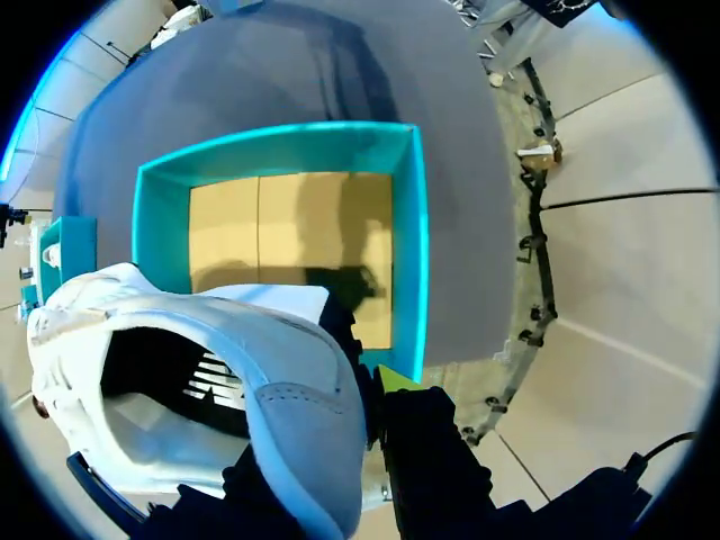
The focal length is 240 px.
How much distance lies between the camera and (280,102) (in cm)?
32.9

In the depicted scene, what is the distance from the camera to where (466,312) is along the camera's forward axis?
15.02 inches

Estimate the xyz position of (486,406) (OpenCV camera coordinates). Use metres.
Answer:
(0.886, 0.904, 1.282)

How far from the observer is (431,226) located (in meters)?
0.363

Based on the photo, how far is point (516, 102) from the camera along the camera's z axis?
1.062 meters

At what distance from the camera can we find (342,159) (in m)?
0.295

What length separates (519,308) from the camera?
1.215m

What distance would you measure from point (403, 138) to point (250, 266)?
0.291 m

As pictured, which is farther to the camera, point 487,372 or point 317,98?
point 487,372

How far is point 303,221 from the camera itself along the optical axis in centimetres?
35.3

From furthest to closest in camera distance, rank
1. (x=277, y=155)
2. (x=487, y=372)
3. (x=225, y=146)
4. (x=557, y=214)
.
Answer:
(x=487, y=372), (x=557, y=214), (x=277, y=155), (x=225, y=146)

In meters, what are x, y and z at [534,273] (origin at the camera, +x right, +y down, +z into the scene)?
(1.113, -0.010, 1.196)

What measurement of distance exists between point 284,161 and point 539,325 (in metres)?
1.686

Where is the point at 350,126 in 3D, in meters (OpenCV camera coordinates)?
(-0.008, -0.153, 0.210)

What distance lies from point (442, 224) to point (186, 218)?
445mm

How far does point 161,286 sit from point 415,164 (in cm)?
38.6

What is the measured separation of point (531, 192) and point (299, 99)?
145.9 centimetres

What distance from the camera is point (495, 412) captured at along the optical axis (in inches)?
50.93

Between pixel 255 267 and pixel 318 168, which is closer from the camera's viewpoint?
pixel 318 168

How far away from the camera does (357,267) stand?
36.2cm

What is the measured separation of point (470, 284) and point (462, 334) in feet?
0.300

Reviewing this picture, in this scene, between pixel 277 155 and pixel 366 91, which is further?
pixel 366 91

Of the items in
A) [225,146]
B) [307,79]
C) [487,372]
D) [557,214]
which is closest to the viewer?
[225,146]
